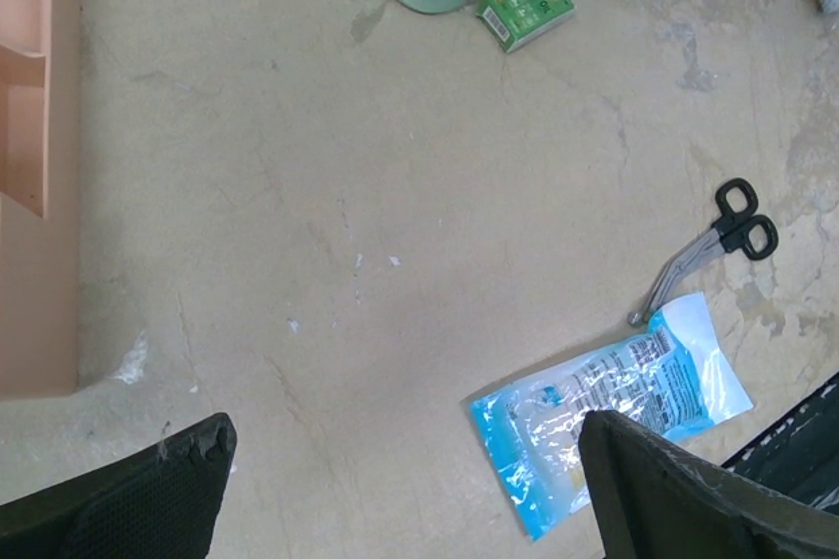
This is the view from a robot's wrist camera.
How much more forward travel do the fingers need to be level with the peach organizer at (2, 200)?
around 10.5 centimeters
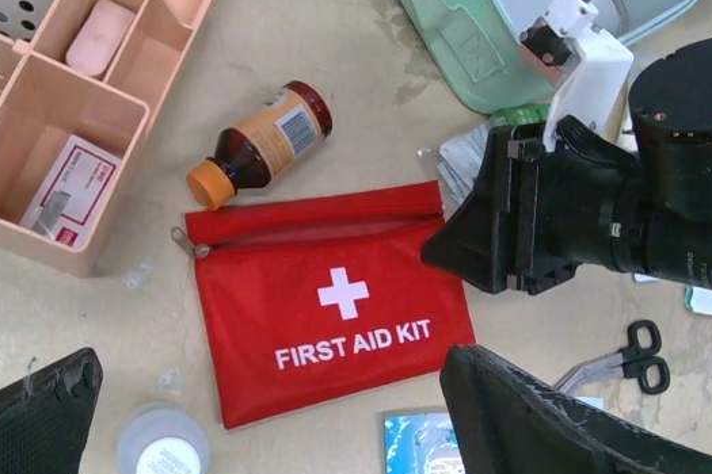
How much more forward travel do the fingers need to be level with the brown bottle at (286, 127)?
around 22.7 centimeters
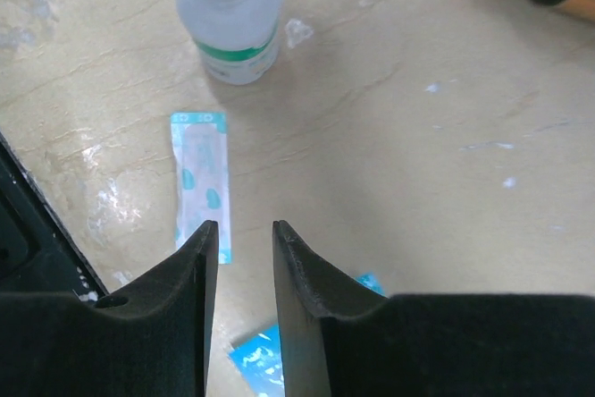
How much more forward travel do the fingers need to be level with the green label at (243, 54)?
around 7.8 centimeters
